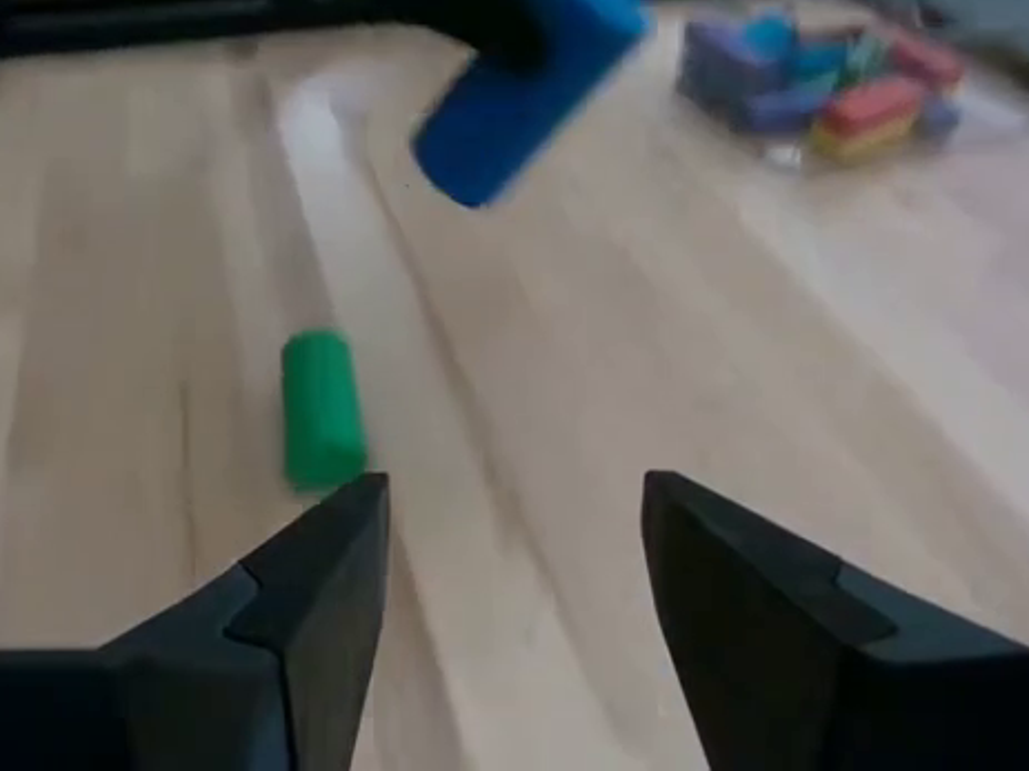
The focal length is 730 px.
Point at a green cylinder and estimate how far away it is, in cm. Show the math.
Location: (327, 456)
Opposite edges: (285, 411), (358, 408)
Span in pixels = sqrt((358 - 285)^2 + (411 - 408)^2) = 73 px
Physical span ≈ 2.8 cm
Distance = focal length * physical span / span in pixels = 730 * 2.8 / 73 = 28.0 cm
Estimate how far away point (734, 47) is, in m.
0.481
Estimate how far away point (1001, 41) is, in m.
0.561
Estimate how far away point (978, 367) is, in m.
0.337
